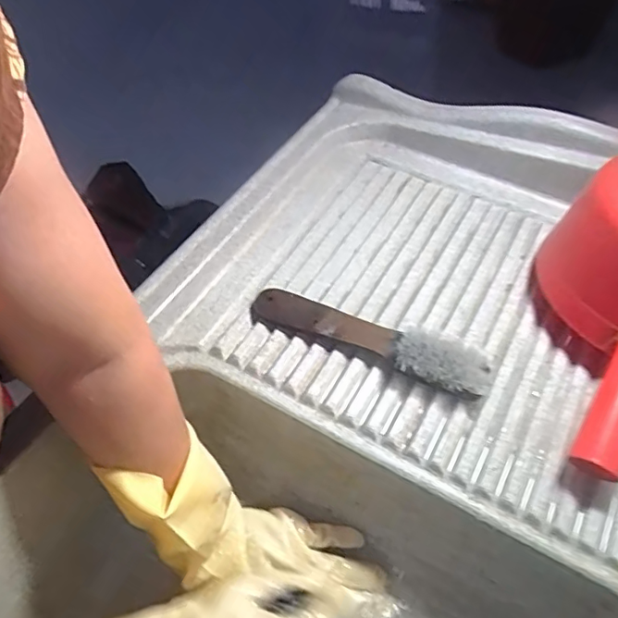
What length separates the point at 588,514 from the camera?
1.237 feet

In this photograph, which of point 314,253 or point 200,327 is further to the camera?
point 314,253

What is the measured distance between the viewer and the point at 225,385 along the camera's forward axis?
0.46m

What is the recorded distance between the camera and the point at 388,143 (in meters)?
0.62

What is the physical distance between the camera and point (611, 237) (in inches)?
15.44

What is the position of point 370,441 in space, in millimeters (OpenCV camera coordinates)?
(48, 103, 415)

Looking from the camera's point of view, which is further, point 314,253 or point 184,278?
point 314,253

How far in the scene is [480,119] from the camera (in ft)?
1.87

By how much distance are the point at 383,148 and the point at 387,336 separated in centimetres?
27.3

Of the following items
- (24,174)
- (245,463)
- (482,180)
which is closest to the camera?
(24,174)

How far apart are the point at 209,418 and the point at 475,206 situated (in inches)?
13.85

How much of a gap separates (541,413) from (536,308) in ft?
0.33

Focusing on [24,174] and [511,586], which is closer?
[24,174]

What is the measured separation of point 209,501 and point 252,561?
0.235 feet

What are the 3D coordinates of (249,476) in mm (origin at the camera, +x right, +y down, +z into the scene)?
(-57, 162, 516)

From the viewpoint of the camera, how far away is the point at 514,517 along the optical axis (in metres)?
0.38

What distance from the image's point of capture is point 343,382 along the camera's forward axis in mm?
444

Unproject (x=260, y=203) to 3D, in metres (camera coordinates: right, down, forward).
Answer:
(-0.050, -0.108, 0.549)

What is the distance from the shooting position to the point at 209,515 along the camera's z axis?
40.8 centimetres

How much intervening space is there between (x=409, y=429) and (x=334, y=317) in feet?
0.38

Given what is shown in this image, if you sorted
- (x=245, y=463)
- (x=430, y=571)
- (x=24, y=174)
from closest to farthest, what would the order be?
(x=24, y=174), (x=430, y=571), (x=245, y=463)

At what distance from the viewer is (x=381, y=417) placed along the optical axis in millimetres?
424

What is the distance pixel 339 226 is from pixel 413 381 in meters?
0.20
